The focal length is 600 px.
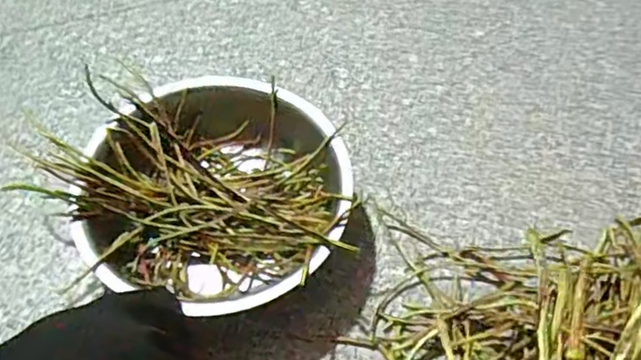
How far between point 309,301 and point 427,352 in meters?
0.16

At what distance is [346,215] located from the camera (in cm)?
71.9

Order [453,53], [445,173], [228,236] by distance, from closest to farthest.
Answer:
1. [228,236]
2. [445,173]
3. [453,53]

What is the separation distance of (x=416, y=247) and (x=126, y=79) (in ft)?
1.80

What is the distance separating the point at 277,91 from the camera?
0.83 m

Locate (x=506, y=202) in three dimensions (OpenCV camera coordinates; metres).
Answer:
(0.272, 0.033, 0.869)

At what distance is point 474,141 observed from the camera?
3.049 feet

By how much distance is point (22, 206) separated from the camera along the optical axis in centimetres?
83.7

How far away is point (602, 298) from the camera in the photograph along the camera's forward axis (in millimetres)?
758

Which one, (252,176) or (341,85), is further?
(341,85)

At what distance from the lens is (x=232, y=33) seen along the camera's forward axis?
3.419ft

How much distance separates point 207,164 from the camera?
87.6cm

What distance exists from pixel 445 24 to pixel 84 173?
2.197ft

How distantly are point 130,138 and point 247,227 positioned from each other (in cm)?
19.7

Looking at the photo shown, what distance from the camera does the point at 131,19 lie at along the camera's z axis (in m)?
1.06

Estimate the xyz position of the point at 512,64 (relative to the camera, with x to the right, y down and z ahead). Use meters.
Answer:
(0.328, -0.198, 1.019)

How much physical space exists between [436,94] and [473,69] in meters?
0.09

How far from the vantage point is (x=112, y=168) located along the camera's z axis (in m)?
0.78

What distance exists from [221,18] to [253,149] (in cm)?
30.8

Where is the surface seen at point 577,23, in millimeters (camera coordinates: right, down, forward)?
(465, -283, 1079)

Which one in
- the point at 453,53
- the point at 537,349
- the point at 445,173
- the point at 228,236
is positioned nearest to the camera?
the point at 537,349

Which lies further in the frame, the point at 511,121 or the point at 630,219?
the point at 511,121
